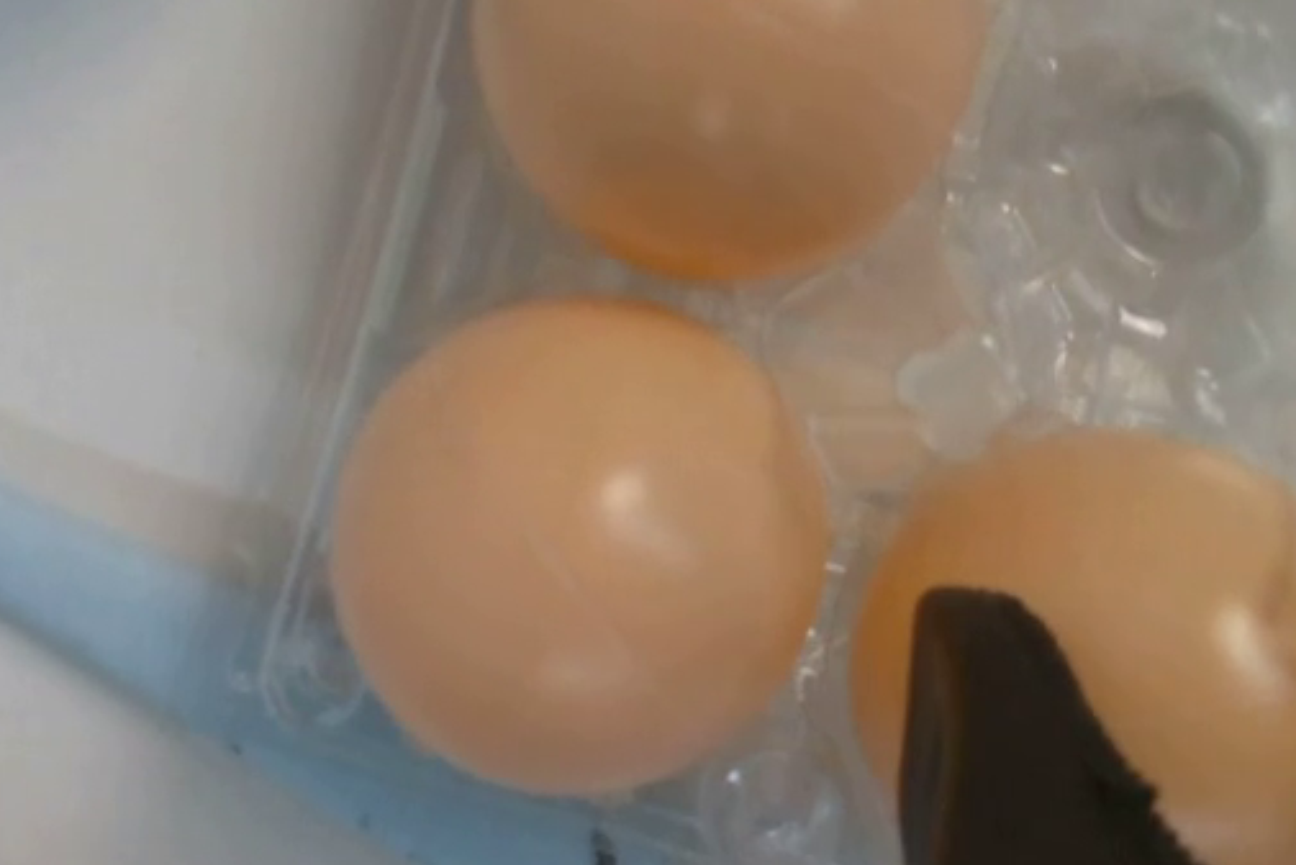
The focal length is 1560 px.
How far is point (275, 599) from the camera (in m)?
0.190
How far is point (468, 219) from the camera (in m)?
0.185
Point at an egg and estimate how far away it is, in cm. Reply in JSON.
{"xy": [730, 6], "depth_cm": 12.2}
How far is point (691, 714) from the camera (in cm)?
13.0
